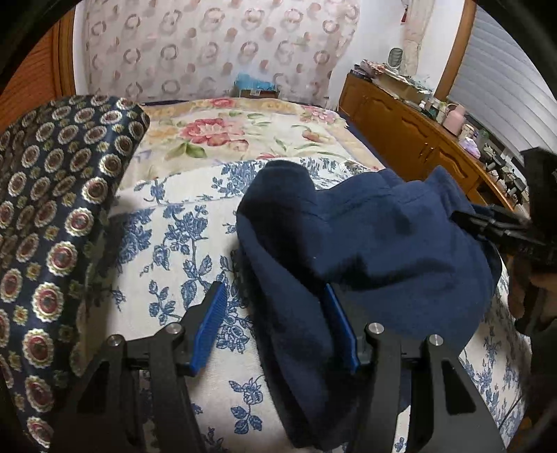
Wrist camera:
<question>which is deeper the rose bedspread seen at 223,132 or the wooden cabinet seen at 418,139
Options: the wooden cabinet | the rose bedspread</question>
<answer>the wooden cabinet</answer>
<question>Could you tell me how far apart the wooden cabinet seen at 418,139 and the spot at pixel 216,392 really are?
Options: 3196 millimeters | 1559 millimeters | 2232 millimeters</question>
<answer>1559 millimeters</answer>
<question>Compared with the blue-flowered sheet seen at 181,240, is the navy garment seen at 366,251 closer to the camera?
Options: Yes | No</question>
<answer>Yes</answer>
<question>Say which is more distant from the camera: the spot at pixel 269,348 or the spot at pixel 216,392.
Options: the spot at pixel 216,392 | the spot at pixel 269,348</question>
<answer>the spot at pixel 269,348</answer>
<question>is the spot at pixel 250,56 more distant from the lens than the spot at pixel 400,269
Options: Yes | No</question>
<answer>Yes</answer>
<question>How far apart are the navy garment seen at 366,251 and the blue-flowered sheet seen at 181,240 in real space, point to point?
Options: 124 millimeters | 188 millimeters</question>
<answer>124 millimeters</answer>
<question>Is the spot at pixel 298,180 farther from the camera than the spot at pixel 285,90, or is it the other way around?
Options: the spot at pixel 285,90 | the spot at pixel 298,180</question>
<answer>the spot at pixel 285,90</answer>
<question>Distance from camera to the spot at pixel 353,276: does it exceed 200 millimeters?
Options: No | Yes</question>
<answer>No</answer>
